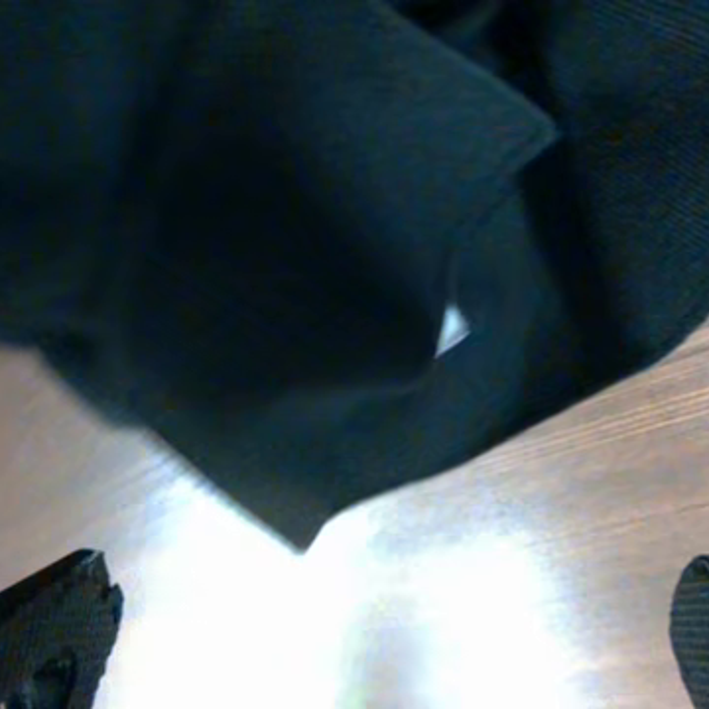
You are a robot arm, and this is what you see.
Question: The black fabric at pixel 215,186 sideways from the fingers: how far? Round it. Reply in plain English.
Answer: The lateral shift required before the jaws line up with the black fabric at pixel 215,186 is 5cm left.

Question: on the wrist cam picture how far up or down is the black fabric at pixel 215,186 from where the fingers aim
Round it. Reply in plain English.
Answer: In the eye-in-hand camera, the up/down gap between the gripper's aim and the black fabric at pixel 215,186 is 4cm up.

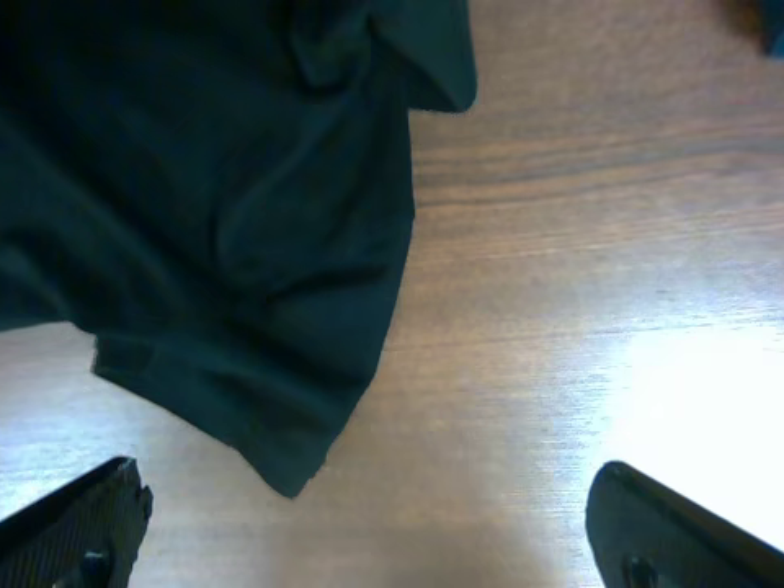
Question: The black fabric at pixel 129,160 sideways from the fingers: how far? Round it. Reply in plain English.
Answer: The lateral shift required before the jaws line up with the black fabric at pixel 129,160 is 13cm left.

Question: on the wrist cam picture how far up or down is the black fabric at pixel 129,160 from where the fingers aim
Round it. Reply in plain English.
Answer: In the eye-in-hand camera, the up/down gap between the gripper's aim and the black fabric at pixel 129,160 is 2cm up.

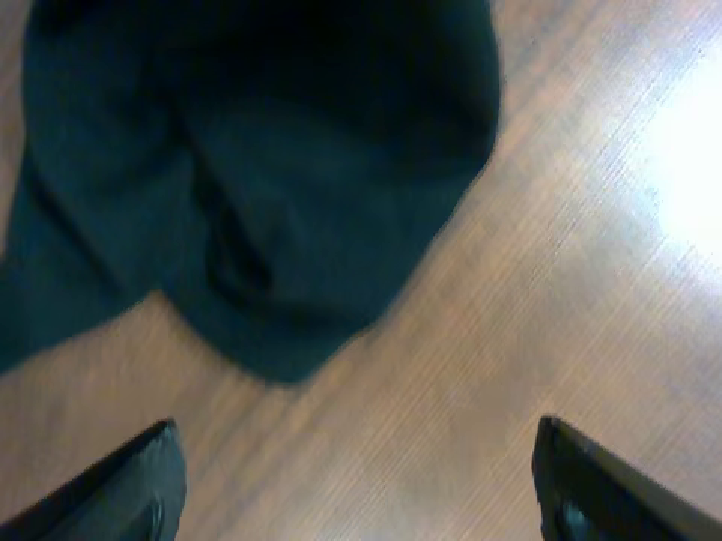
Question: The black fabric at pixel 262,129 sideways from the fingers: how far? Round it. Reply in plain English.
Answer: The lateral shift required before the jaws line up with the black fabric at pixel 262,129 is 4cm left.

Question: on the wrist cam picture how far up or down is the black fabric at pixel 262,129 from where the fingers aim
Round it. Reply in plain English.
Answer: In the eye-in-hand camera, the up/down gap between the gripper's aim and the black fabric at pixel 262,129 is 4cm up.

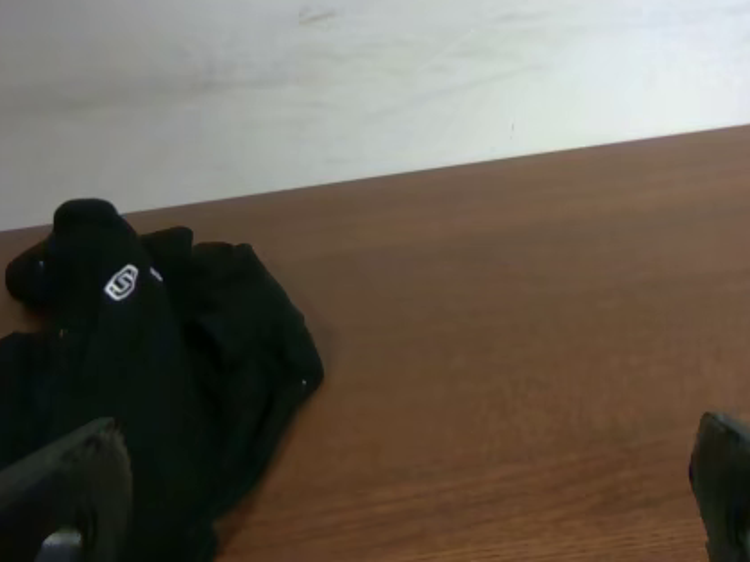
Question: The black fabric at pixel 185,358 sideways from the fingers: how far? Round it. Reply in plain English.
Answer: The lateral shift required before the jaws line up with the black fabric is 13cm left.

